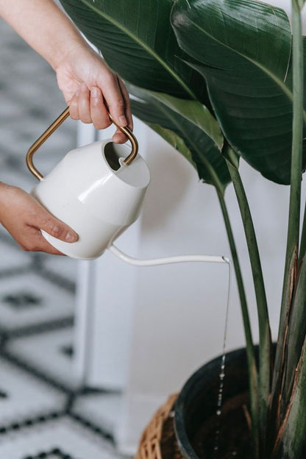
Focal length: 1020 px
checking depth order, the green leaf at (186, 132) or the spot at (181, 215) nearer the camera? Answer: the green leaf at (186, 132)
checking depth order, the spot at (177, 334) or the white watering can at (98, 197) nearer the camera? Answer: the white watering can at (98, 197)
checking depth order, the plant stem at (260, 301) or the spot at (263, 187) nearer the camera? Answer: the plant stem at (260, 301)
Range to the watering can handle at (55, 127)? Answer: 123 cm
What depth would a depth sensor at the camera report for the spot at (125, 176)? Answer: 119 cm
Taking depth into account, what's the distance between the green leaf at (186, 132) and the white watering can at (98, 197)? Answer: 22 cm
How far is it from the watering can handle at (55, 127) over to the spot at (181, 215)? Answer: 48 cm
